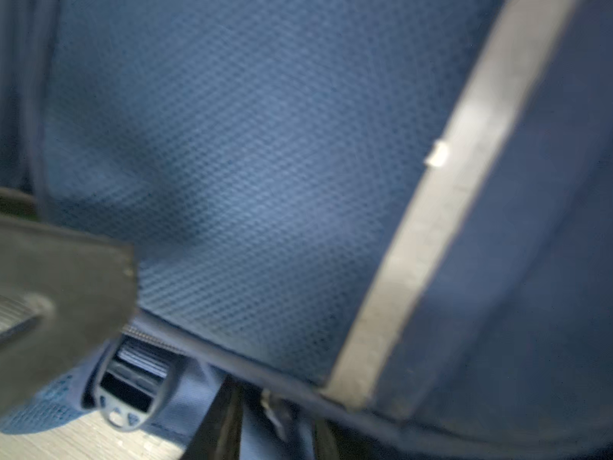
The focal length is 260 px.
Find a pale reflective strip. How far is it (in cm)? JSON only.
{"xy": [532, 21], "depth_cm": 4.7}
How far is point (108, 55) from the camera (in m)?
0.061
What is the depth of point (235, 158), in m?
0.058
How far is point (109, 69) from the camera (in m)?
0.062
